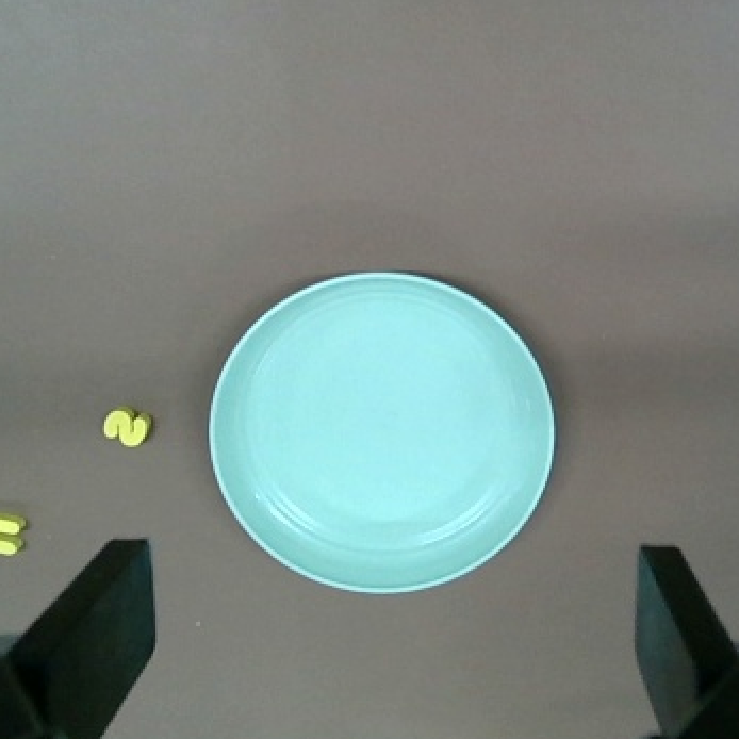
**Question:** hmm, the blue plate located at (382, 429)... left of my hand or right? Tell me briefly.
**Answer:** Left, that's it.

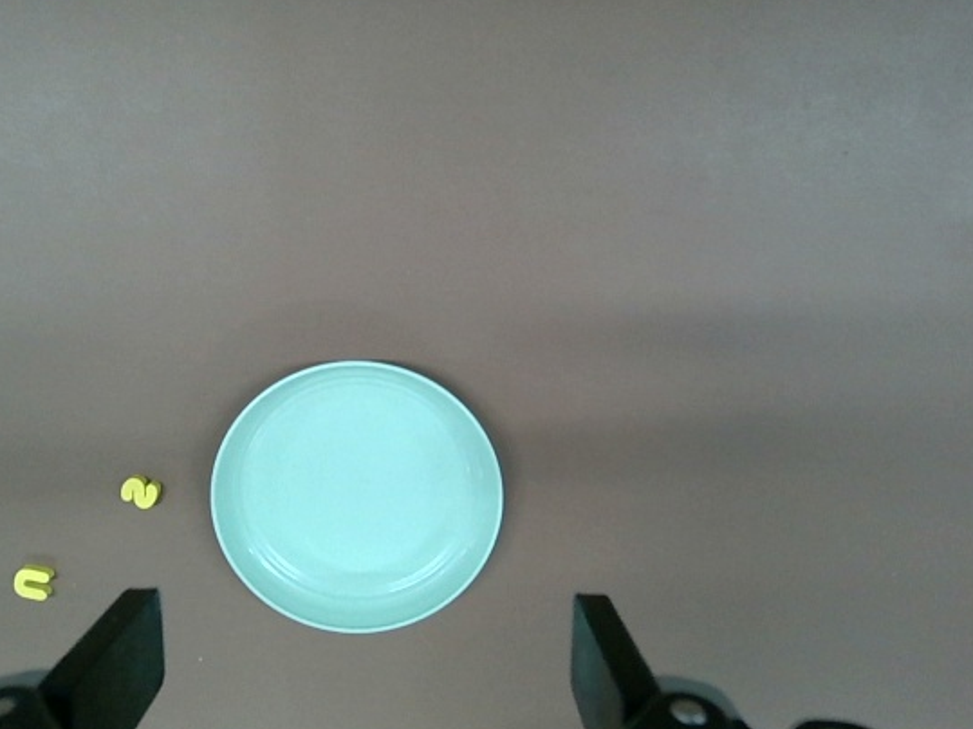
**Question:** hmm, the blue plate located at (356, 488)... left of my hand or right? Tell me briefly.
**Answer:** Left, that's it.

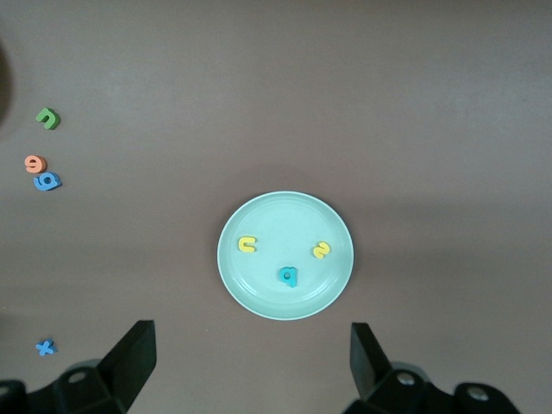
**Question:** hmm, the blue plate located at (285, 254)... left of my hand or right? Tell me briefly.
**Answer:** Right, that's it.

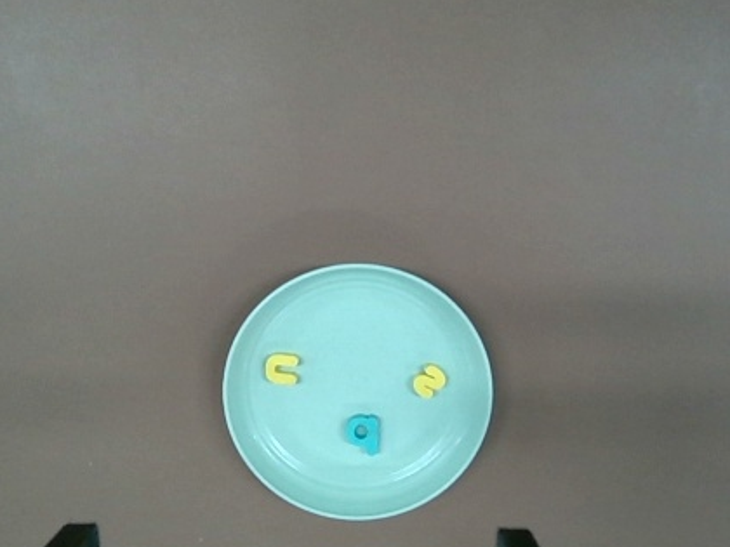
**Question:** hmm, the blue plate located at (357, 372)... left of my hand or right? Tell me briefly.
**Answer:** Right, that's it.

